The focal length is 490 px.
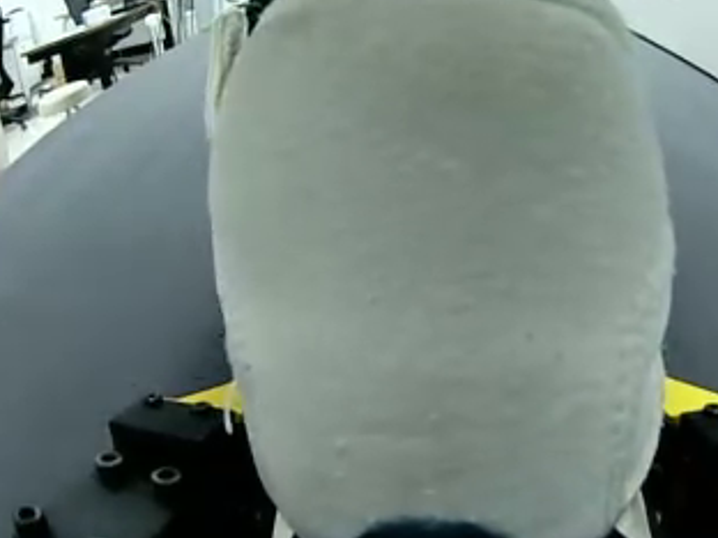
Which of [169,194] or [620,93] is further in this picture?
[169,194]

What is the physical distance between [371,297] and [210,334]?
0.13m

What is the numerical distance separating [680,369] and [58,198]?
14.20 inches

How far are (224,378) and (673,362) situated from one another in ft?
0.49

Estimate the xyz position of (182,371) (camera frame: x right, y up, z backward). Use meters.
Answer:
(-0.064, -0.038, -0.164)

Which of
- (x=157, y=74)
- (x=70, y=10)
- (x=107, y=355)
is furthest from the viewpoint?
(x=70, y=10)

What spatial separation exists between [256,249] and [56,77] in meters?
5.14

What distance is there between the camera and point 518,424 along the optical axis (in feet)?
0.19

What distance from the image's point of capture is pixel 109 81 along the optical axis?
1.50 metres

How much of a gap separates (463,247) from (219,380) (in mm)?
126

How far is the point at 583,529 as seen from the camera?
0.195 feet

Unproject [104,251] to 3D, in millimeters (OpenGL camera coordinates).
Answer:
(-135, 4, -231)

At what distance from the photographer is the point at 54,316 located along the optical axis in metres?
0.19

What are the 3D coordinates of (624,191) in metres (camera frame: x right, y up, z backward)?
(0.034, 0.009, -0.055)

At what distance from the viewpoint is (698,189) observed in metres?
0.21

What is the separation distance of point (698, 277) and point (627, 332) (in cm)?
14.5

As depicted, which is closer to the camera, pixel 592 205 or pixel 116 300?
pixel 592 205

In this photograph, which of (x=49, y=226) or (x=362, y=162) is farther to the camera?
(x=49, y=226)

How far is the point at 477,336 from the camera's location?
0.185ft

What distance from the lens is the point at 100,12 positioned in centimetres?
154.5

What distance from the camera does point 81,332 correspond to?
18.4 cm

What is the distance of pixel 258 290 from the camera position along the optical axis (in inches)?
2.59

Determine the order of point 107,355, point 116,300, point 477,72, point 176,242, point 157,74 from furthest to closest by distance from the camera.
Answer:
point 157,74, point 176,242, point 116,300, point 107,355, point 477,72
